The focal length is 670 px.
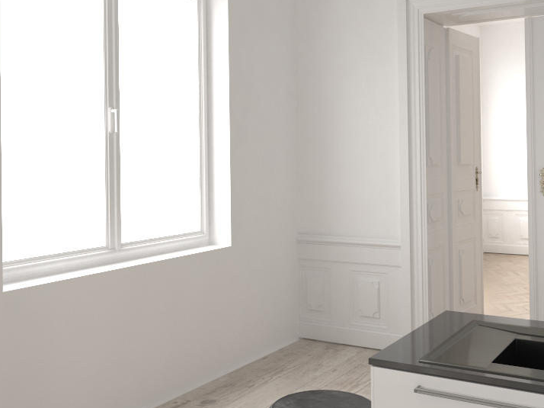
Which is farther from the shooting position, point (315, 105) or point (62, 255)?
point (315, 105)

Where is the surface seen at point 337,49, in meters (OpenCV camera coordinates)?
(0.50, -1.17, 5.03)

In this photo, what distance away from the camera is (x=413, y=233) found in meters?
4.79

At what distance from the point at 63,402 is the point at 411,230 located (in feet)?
8.37

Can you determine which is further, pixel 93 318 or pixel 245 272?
pixel 245 272

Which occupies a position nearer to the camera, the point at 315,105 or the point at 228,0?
the point at 228,0

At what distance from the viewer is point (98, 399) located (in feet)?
11.9

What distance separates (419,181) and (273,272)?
1255 mm

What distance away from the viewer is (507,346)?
6.30 ft

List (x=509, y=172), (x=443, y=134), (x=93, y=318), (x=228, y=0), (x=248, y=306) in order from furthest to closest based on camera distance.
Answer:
(x=509, y=172) → (x=443, y=134) → (x=248, y=306) → (x=228, y=0) → (x=93, y=318)

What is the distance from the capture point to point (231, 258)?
180 inches

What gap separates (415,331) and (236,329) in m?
2.72

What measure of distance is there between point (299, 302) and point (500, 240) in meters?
5.23

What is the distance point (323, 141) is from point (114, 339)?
88.7 inches

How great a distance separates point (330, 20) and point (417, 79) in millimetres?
859

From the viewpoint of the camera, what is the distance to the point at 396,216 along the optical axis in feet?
16.0

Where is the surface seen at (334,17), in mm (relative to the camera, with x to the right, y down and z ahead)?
(473, -1420, 5028)

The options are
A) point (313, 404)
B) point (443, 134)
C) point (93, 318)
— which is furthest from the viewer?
point (443, 134)

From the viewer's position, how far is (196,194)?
181 inches

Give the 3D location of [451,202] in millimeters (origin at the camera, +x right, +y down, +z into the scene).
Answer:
(1398, -13, 5239)

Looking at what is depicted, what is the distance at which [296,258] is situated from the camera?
17.4ft

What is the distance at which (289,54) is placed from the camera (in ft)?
16.9

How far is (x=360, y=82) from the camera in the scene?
4950 mm
